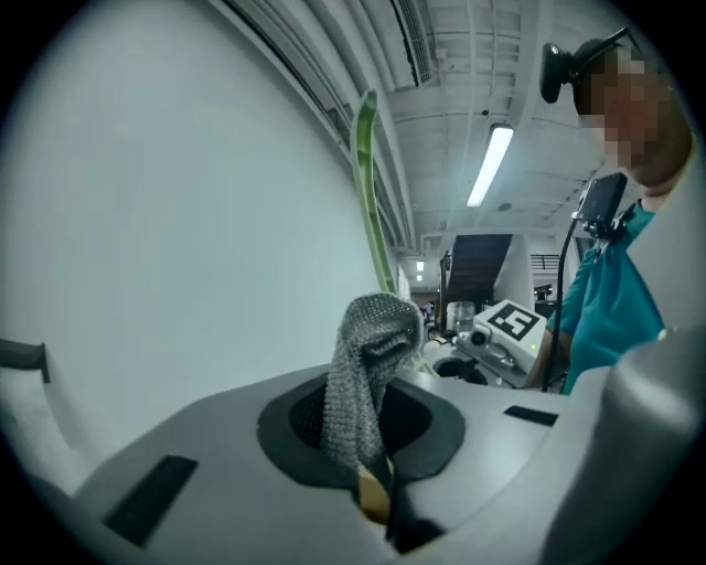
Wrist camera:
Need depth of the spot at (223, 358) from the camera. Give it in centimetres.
46.5 cm
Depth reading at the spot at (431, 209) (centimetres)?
229.9 cm
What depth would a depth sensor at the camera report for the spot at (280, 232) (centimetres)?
71.2 cm
